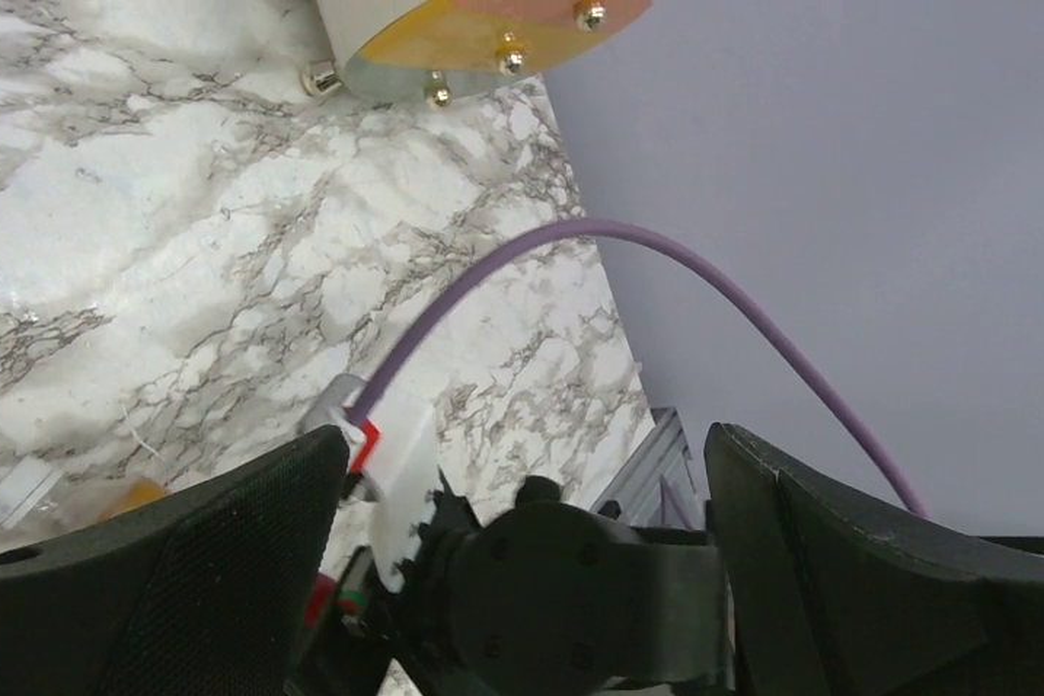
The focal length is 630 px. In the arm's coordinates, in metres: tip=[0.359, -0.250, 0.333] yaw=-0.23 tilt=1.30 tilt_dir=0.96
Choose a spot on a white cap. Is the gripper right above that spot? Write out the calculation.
White cap: at (15, 495)
Spot straight below the gripper: (63, 477)
Offset right in the image: about -0.018 m
Offset up in the image: about -0.010 m
Image right, in the arm's axes = (cos(yaw), sin(yaw)) = (cos(-0.23), sin(-0.23)) = (0.974, -0.228)
Image up, in the arm's axes = (-sin(yaw), cos(yaw)) = (0.228, 0.974)
Move = offset right * image right + offset up * image up = -0.018 * (0.974, -0.228) + (-0.010) * (0.228, 0.974) = (-0.020, -0.006) m
Target = tip + move = (0.359, -0.250) + (-0.020, -0.006) = (0.339, -0.256) m
Distance to move = sqrt((-0.020)^2 + (-0.006)^2) = 0.021 m
Lined up (within 0.02 m)? 0.021 >= 0.02, so no
